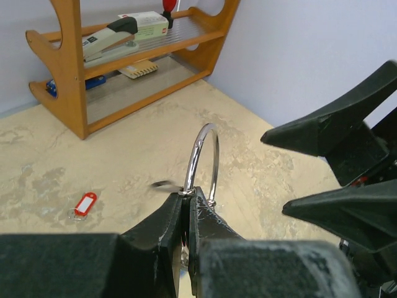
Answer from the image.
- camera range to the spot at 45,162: 45.7 centimetres.
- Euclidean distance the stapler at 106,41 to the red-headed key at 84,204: 29.6 centimetres.
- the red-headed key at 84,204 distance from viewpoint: 42.3 centimetres.
